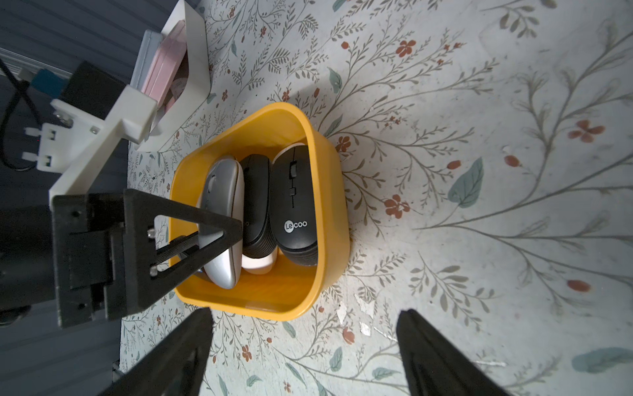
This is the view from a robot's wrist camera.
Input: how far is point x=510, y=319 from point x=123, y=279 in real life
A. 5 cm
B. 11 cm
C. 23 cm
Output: C
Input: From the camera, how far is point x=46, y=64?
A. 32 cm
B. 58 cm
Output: B
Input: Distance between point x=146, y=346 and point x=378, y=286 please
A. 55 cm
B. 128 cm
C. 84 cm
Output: A
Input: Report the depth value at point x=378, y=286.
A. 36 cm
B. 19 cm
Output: B
